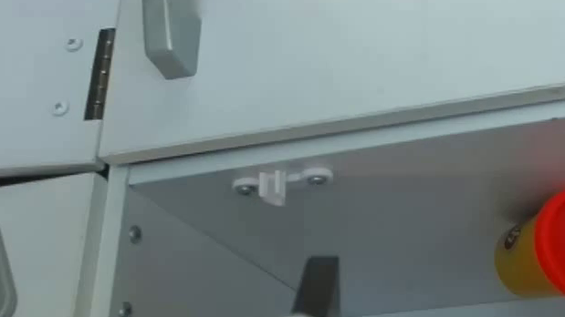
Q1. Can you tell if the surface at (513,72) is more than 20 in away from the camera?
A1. nope

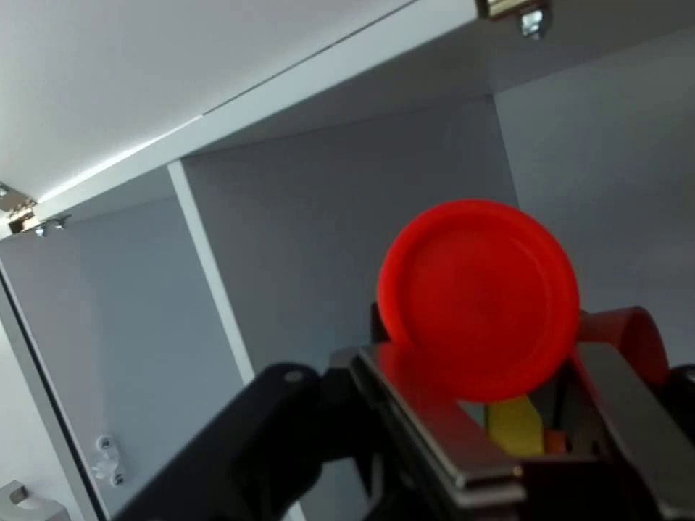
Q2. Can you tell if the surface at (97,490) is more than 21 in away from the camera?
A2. nope

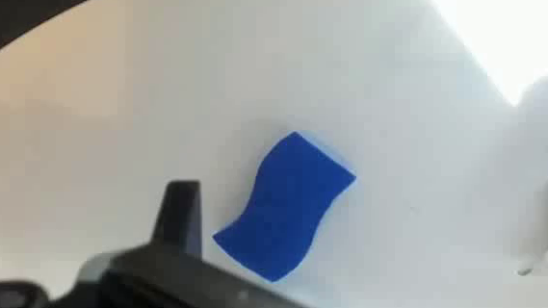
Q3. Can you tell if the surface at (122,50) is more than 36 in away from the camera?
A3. nope

